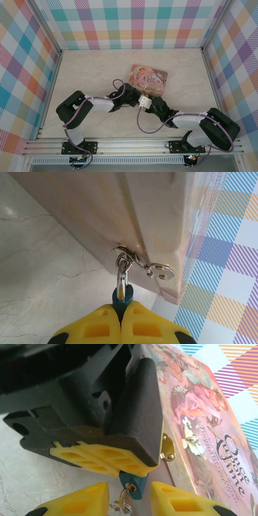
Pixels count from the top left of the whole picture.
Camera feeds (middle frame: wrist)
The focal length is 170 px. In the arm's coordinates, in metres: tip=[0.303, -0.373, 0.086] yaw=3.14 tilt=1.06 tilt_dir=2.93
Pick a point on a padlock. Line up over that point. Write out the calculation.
Padlock: at (122, 296)
Spot straight below the gripper: (42, 274)
Error right in the image ≈ 0.003 m
Error up in the image ≈ 0.011 m, ignoring height (the point only appears below the landing spot because of the viewpoint)
Image right, in the arm's axes = (cos(yaw), sin(yaw)) = (cos(3.14), sin(3.14)) = (-1.000, 0.002)
Image up, in the arm's axes = (-sin(yaw), cos(yaw)) = (-0.002, -1.000)
Move = error right · image right + error up · image up = 0.003 · (-1.000, 0.002) + 0.011 · (-0.002, -1.000) = (-0.003, -0.011) m
New position = tip + move = (0.303, -0.373) + (-0.003, -0.011) = (0.300, -0.384) m
Length of the move = √((-0.003)² + (-0.011)²) = 0.011 m
Already lined up (within 0.02 m)? 0.011 < 0.02, so yes
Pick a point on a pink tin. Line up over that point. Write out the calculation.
Pink tin: at (134, 198)
Spot straight below the gripper: (42, 274)
Error right in the image ≈ 0.006 m
Error up in the image ≈ 0.063 m
Image right, in the arm's axes = (cos(yaw), sin(yaw)) = (cos(3.14), sin(3.14)) = (-1.000, 0.002)
Image up, in the arm's axes = (-sin(yaw), cos(yaw)) = (-0.002, -1.000)
Move = error right · image right + error up · image up = 0.006 · (-1.000, 0.002) + 0.063 · (-0.002, -1.000) = (-0.006, -0.063) m
New position = tip + move = (0.303, -0.373) + (-0.006, -0.063) = (0.297, -0.436) m
Length of the move = √((-0.006)² + (-0.063)²) = 0.063 m
Already lined up (within 0.02 m)? 0.063 ≥ 0.02, so no
